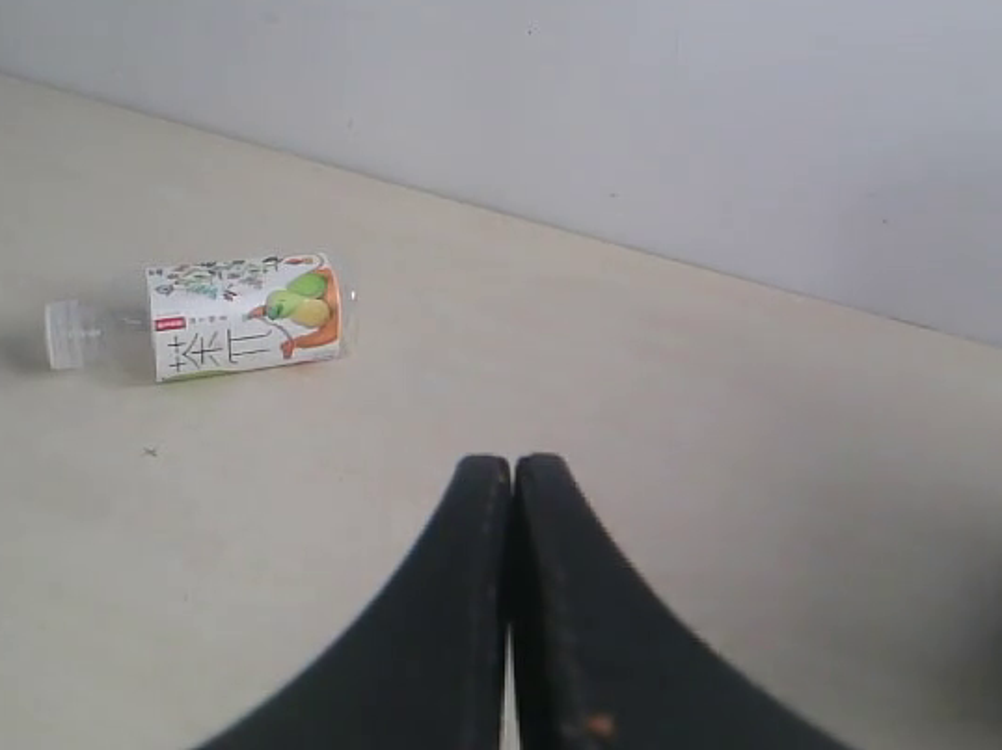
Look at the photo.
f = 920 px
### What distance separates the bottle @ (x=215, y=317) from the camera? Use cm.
54.8cm, roughly.

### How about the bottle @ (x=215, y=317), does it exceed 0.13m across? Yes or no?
no

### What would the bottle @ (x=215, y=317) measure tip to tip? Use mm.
Probably 209mm.

